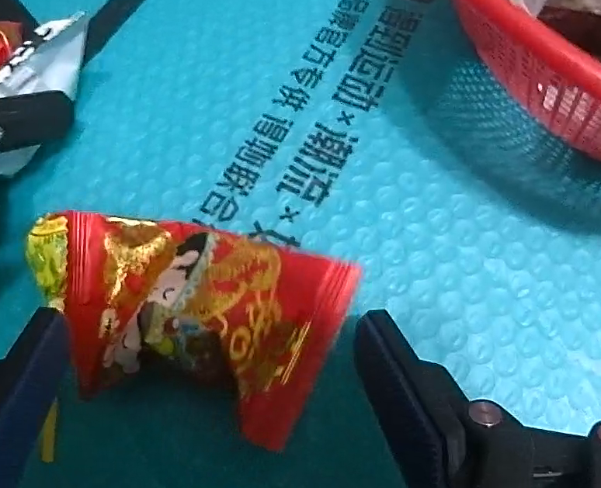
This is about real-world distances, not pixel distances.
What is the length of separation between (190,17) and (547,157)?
0.157m

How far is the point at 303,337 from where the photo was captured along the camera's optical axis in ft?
0.392

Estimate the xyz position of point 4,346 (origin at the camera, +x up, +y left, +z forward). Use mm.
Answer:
(-38, 99, 138)

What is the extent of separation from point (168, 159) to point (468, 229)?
10.3 cm

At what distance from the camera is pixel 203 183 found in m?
0.155

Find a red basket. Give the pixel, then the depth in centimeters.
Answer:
(596, 116), 10.2 centimeters

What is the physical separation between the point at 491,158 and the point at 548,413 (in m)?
0.082

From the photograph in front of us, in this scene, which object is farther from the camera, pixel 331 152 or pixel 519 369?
pixel 331 152

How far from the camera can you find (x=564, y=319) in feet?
0.412

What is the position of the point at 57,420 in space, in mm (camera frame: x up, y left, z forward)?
(-57, 72, 128)

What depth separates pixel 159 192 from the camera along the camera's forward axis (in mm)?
156

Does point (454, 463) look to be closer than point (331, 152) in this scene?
Yes

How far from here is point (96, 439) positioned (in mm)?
125

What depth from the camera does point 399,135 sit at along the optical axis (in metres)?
0.155

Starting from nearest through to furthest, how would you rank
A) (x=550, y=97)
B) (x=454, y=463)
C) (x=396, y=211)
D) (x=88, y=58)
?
(x=454, y=463), (x=550, y=97), (x=396, y=211), (x=88, y=58)

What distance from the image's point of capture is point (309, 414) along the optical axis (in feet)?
0.408

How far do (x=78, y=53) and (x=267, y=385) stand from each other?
14.4 centimetres

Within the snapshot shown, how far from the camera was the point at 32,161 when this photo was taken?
0.550 feet
